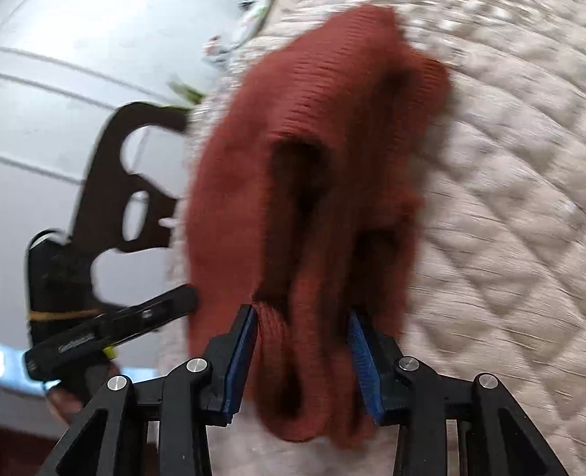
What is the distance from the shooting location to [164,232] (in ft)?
1.49

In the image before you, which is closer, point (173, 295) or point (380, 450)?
point (380, 450)

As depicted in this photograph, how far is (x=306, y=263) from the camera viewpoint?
10.7 cm

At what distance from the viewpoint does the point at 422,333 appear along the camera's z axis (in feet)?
0.33

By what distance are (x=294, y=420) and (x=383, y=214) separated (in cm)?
9.8

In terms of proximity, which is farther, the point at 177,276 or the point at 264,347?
the point at 177,276

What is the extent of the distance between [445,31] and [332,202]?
14.2cm

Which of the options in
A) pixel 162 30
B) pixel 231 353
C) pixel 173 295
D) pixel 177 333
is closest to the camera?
pixel 231 353

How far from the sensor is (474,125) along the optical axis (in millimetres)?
100

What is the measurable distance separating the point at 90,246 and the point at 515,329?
21.00 inches

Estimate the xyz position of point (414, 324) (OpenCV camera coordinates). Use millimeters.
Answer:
(52, 37, 105)

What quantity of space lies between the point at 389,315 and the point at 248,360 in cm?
6.3

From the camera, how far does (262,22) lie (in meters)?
1.44

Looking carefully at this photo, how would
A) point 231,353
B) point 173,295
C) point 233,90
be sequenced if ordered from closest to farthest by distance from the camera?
point 231,353
point 173,295
point 233,90

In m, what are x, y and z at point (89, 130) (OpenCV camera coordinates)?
(-1.080, -0.573, 1.072)

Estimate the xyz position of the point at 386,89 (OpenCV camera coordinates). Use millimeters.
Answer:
(42, -67, 105)

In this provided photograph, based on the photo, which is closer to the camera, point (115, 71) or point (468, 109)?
point (468, 109)

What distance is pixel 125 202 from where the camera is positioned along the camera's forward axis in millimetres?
416

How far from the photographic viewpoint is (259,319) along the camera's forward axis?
0.11m

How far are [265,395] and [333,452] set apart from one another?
0.06 meters

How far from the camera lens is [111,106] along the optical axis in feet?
3.76

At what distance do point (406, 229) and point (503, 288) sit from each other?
0.167 ft

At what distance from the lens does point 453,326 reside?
0.09 m
